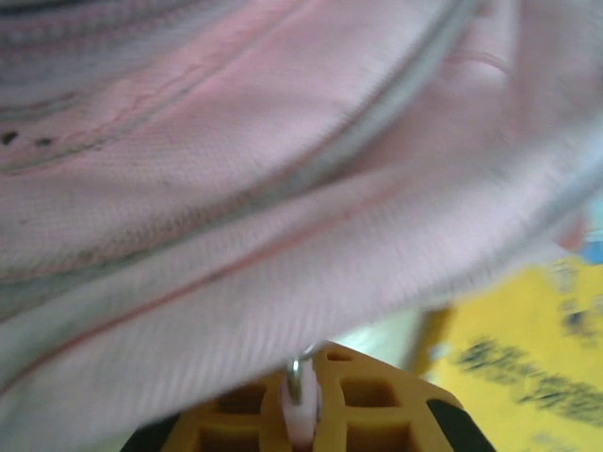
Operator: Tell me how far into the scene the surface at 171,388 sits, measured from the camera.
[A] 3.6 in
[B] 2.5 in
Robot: B
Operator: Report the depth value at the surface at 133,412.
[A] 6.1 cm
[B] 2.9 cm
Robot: A
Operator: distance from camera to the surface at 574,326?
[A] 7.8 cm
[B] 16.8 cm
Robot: B
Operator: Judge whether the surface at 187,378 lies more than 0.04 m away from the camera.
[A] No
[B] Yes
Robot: B
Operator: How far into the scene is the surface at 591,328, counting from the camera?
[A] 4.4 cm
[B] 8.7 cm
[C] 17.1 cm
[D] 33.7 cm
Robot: C
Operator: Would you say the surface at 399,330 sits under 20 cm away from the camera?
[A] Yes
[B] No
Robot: A
